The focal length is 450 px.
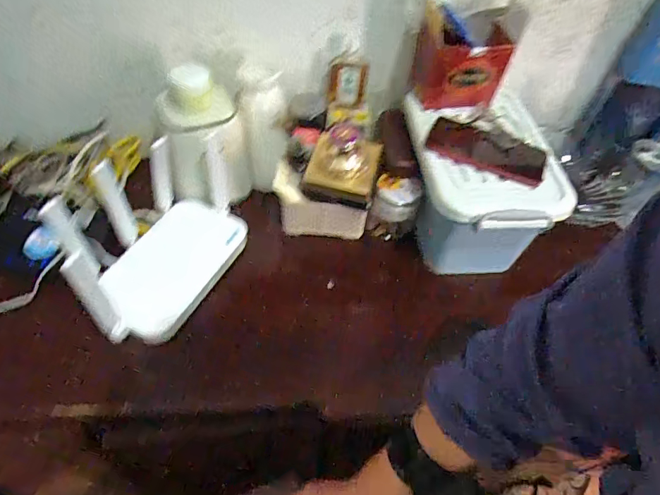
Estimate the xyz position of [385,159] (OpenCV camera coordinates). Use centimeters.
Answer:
(8.1, -12.9, 65.3)

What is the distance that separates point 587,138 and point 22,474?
3.262ft

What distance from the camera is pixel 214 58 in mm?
695

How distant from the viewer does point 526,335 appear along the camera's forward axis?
0.351 meters

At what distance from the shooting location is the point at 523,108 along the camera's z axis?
755 millimetres

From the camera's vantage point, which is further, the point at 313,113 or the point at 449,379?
the point at 313,113

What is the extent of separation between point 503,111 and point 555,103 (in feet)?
0.368

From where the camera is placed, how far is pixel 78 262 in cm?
47.4

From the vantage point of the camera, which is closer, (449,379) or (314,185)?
(449,379)

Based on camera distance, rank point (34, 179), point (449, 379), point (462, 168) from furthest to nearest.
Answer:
point (34, 179), point (462, 168), point (449, 379)

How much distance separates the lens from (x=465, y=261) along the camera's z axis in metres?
0.670

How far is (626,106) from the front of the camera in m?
0.732

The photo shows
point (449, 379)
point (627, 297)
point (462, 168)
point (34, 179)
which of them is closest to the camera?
point (627, 297)

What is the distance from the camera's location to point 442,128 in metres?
0.648

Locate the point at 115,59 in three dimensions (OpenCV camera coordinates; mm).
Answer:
(-332, -290, 691)

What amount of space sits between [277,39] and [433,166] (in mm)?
323

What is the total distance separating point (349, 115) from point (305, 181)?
0.155 meters

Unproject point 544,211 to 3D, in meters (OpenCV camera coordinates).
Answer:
(0.272, -0.045, 0.567)

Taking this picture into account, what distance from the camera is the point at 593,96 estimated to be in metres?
0.783

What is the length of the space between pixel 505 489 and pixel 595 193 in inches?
23.17

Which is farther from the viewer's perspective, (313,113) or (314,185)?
(313,113)

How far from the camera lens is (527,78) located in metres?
0.707

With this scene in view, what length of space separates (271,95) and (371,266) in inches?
12.13
